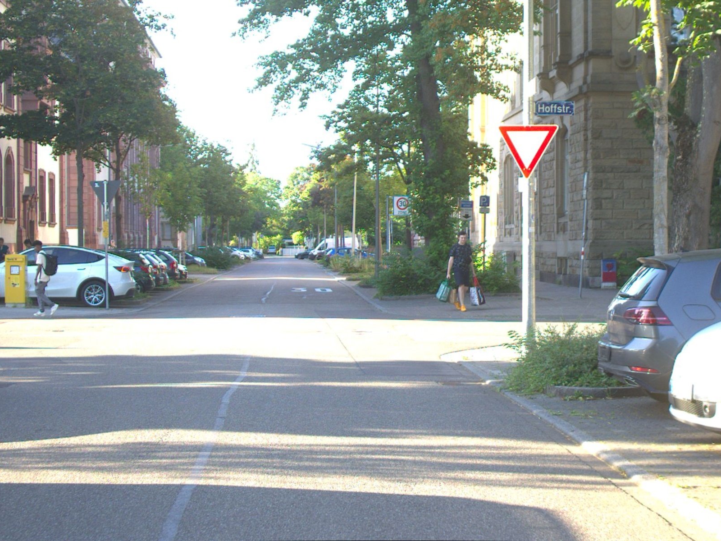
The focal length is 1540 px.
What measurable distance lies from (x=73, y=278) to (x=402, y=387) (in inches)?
952

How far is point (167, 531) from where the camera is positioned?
27.1 ft

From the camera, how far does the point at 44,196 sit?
64.5 metres

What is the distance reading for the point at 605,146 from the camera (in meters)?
46.3

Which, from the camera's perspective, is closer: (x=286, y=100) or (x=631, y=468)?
(x=631, y=468)

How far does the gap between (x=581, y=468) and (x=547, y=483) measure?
822 mm

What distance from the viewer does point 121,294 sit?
39270mm

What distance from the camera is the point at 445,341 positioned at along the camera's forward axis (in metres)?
25.4

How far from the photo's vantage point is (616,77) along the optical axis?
1814 inches

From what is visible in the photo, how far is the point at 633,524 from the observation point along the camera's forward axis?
341 inches

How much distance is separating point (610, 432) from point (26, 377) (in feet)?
27.8

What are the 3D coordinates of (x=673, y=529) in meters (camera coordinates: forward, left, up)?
(8.47, -1.72, -1.41)

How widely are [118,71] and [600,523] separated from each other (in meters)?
40.2

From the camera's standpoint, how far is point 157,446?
11802 millimetres

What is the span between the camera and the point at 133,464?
10.9 metres

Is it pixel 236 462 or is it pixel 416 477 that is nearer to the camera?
pixel 416 477

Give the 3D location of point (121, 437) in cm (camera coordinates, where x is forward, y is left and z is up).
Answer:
(1236, 191, -133)

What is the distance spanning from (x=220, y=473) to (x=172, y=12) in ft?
161

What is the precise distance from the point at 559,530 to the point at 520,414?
6.05 m

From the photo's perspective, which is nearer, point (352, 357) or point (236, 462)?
point (236, 462)

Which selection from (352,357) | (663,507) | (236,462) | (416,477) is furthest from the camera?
(352,357)

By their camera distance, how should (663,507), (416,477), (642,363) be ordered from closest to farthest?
(663,507) < (416,477) < (642,363)

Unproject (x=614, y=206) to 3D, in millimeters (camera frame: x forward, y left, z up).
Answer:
(46194, -7629, 1892)
